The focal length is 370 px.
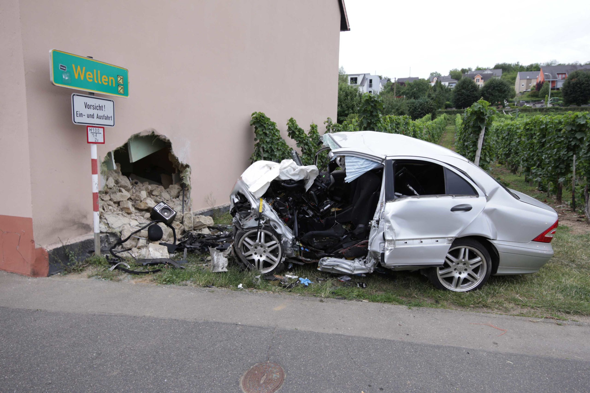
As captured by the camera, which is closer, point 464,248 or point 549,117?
point 464,248

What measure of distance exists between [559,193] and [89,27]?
11695mm

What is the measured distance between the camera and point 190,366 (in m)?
3.14

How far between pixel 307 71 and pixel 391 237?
11376 millimetres

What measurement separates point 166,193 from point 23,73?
3575 millimetres

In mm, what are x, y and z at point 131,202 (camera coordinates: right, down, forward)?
(-3061, 121, 6922)

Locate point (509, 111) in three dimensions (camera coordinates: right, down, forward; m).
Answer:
(37.98, -15.16, 65.56)

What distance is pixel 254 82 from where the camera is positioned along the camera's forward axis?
10.4 meters

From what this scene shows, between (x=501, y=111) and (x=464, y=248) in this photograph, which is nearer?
(x=464, y=248)

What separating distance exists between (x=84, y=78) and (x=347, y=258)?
442 cm

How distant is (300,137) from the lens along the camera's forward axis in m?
12.2

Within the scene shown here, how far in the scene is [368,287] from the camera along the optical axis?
500 cm

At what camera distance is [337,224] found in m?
5.59

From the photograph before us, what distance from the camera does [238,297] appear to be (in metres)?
4.60

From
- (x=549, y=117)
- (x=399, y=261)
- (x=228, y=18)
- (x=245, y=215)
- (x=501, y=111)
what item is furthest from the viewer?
(x=501, y=111)

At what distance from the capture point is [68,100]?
5.19 meters

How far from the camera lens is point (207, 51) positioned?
830 centimetres

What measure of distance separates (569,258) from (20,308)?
7.83 meters

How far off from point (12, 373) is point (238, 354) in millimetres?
1811

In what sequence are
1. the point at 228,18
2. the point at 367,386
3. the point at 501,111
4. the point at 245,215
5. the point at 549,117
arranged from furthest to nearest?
the point at 501,111 > the point at 549,117 > the point at 228,18 > the point at 245,215 > the point at 367,386

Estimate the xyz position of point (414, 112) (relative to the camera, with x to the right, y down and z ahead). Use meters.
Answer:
(23.10, -16.31, 71.50)

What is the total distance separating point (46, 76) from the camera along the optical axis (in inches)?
193

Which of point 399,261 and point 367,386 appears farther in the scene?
point 399,261
